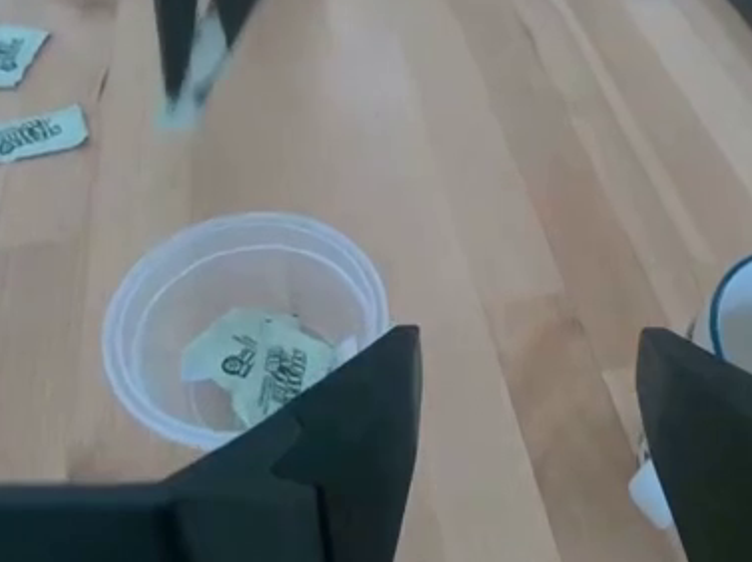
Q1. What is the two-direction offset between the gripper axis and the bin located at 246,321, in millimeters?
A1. left by 109 mm, down by 70 mm

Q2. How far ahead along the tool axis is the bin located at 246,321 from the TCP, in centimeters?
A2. 16.4 cm

